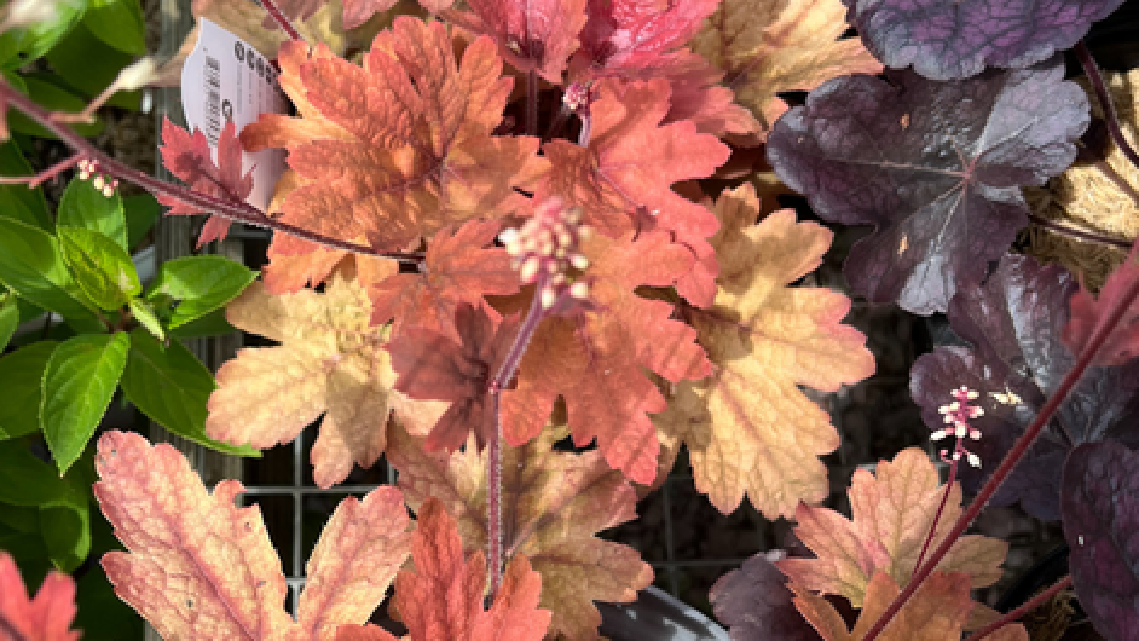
Comparing the purple leaf seen at (929, 170) with the hairy flower stem seen at (494, 443), the object at greater depth is the purple leaf.
The estimate for the length of the peach-colored leaf seen at (767, 364) is 9 cm.
The actual distance between the peach-colored leaf seen at (767, 364) and the plant tag seen at (233, 97) is close to 18 cm.
